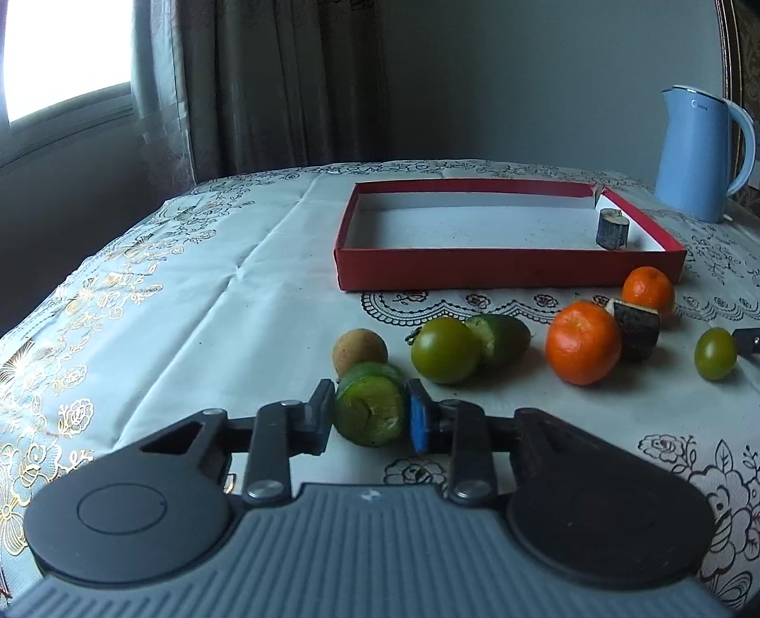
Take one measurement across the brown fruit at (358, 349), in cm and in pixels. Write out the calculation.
Physical size: about 2.8 cm
Opposite edges: (332, 358), (383, 341)
Apparent size = sqrt((383 - 332)^2 + (358 - 341)^2) = 54 px
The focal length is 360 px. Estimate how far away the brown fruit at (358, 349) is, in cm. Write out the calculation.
Depth = focal length * physical size / apparent size = 360 * 2.8 / 54 = 18.7 cm
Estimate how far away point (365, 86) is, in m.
1.14
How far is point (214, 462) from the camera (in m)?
0.08
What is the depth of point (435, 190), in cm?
39.4
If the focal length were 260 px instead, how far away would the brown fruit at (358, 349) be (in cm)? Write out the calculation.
Depth = focal length * physical size / apparent size = 260 * 2.8 / 54 = 13.5 cm
